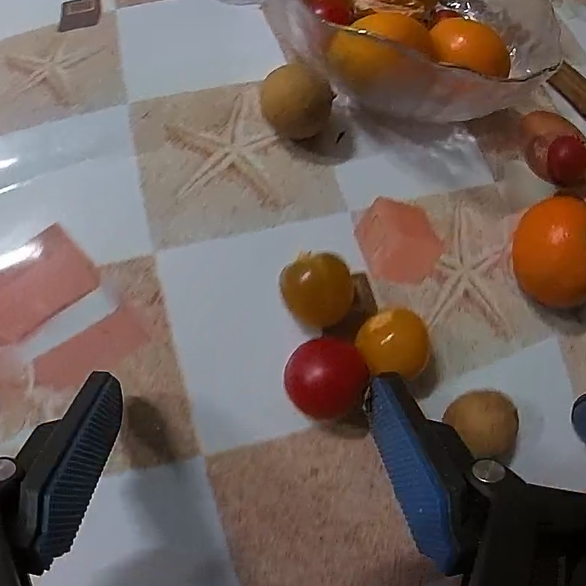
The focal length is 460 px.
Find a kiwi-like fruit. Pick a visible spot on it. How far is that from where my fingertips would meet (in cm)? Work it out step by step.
Where the fingertips would meet: pixel (243, 379), depth ≈ 13.1 cm
Kiwi-like fruit: pixel (296, 102), depth ≈ 14.2 cm
Ahead = object depth - fingertip depth = 14.2 - 13.1 = 1.1 cm
Right of the fingertips ≈ 1.7 cm
Down from the fingertips ≈ -8.6 cm
Straight-line distance = √(ahead² + right² + down²) = √(1.1² + 1.7² + (-8.6)²) = 8.8 cm
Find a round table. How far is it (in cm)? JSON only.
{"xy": [62, 169], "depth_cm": 15.1}
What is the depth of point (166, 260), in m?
0.14
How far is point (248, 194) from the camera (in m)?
0.15
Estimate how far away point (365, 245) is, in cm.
14.7
